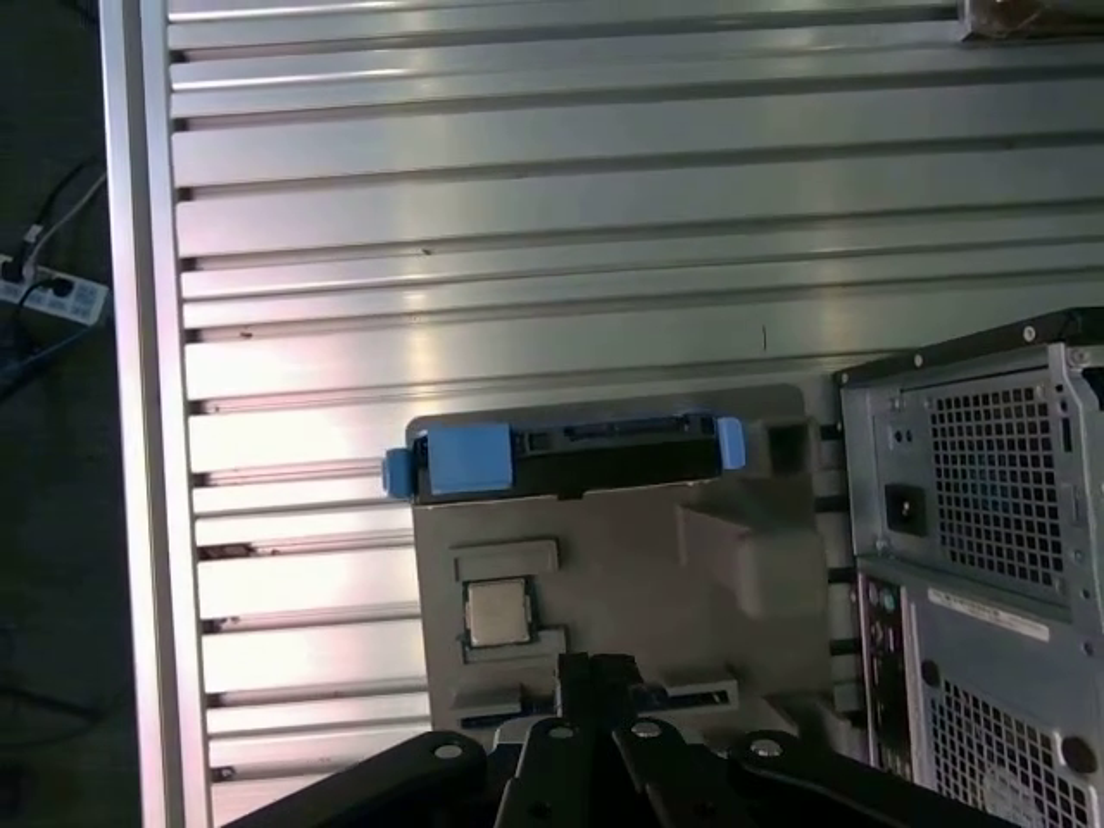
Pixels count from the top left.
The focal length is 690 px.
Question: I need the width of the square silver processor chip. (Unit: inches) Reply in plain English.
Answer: The width across the square silver processor chip works out to 1.3 inches.

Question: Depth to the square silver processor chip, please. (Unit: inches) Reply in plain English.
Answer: Looking through the camera, the square silver processor chip is about 14.0 inches away.

